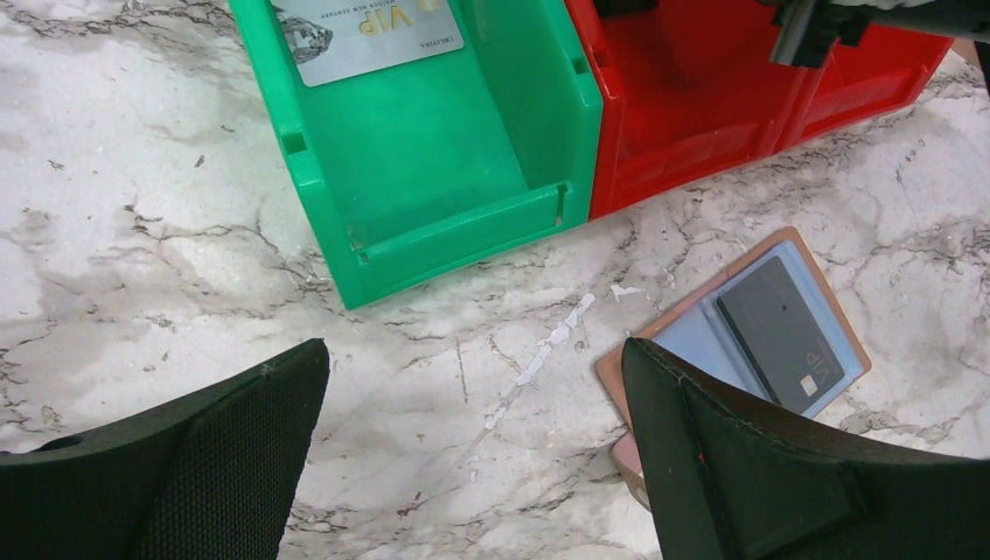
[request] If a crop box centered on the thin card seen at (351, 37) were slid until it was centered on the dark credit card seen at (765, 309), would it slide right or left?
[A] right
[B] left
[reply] [A]
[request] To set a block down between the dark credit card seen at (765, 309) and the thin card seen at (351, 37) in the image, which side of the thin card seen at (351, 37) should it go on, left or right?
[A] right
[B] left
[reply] [A]
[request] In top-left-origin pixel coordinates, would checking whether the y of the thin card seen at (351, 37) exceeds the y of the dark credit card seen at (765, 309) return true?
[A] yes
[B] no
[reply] [B]
